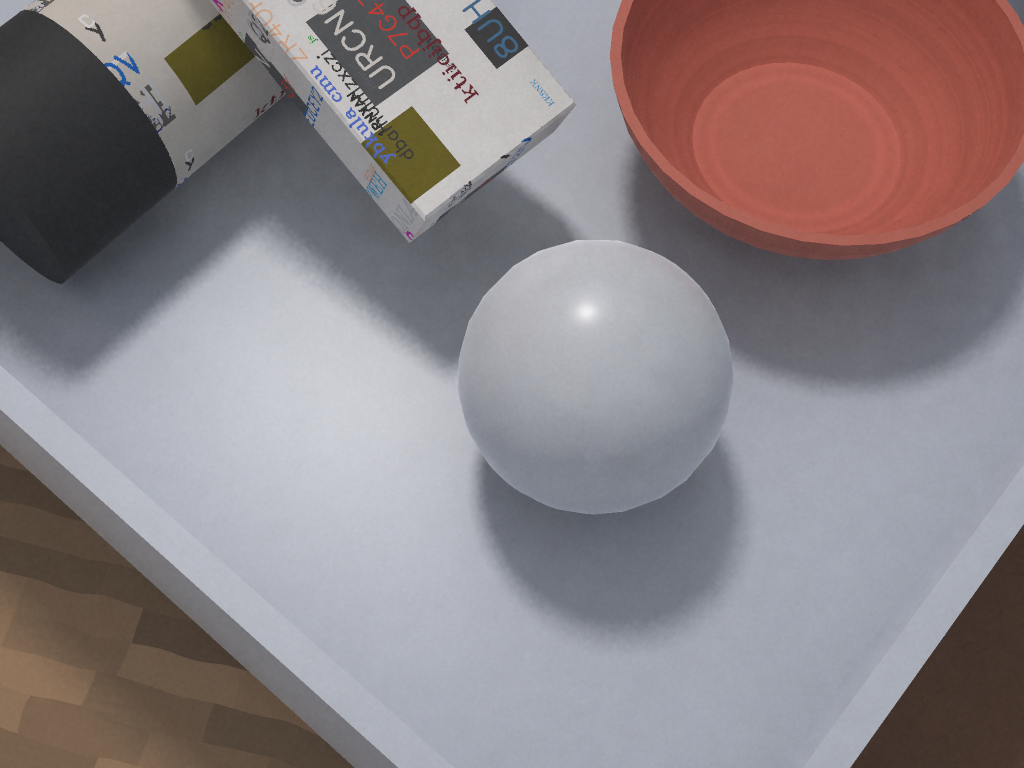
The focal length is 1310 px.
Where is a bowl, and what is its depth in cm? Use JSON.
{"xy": [824, 115], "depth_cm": 39.3}
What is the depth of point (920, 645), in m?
0.252
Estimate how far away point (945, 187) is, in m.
0.367
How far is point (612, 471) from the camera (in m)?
0.295
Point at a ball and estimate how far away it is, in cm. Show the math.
Pixel: (595, 376)
Edge pixels: (458, 377), (732, 377)
Apparent size = 732 − 458 = 274 px
True size ≈ 6.4 cm
Depth = focal length × true size ÷ apparent size = 1310 × 6.4 ÷ 274 = 30.6 cm
